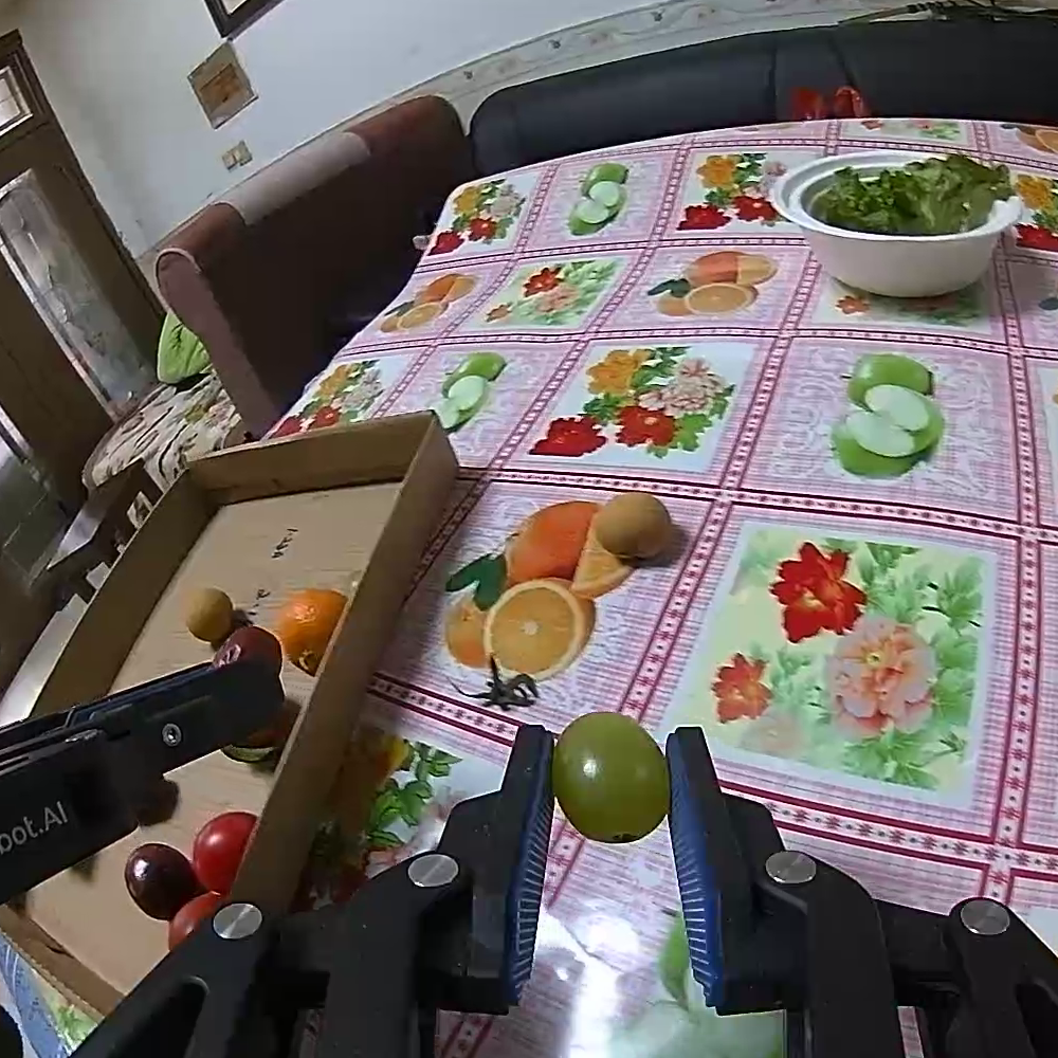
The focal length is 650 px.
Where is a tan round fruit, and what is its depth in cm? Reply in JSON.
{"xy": [633, 524], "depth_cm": 23.8}
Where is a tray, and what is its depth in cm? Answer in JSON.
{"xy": [343, 685], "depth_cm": 22.3}
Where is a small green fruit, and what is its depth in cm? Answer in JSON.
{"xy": [609, 777], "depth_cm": 10.6}
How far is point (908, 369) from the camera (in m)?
0.275
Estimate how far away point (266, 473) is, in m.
0.351
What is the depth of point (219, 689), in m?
0.138
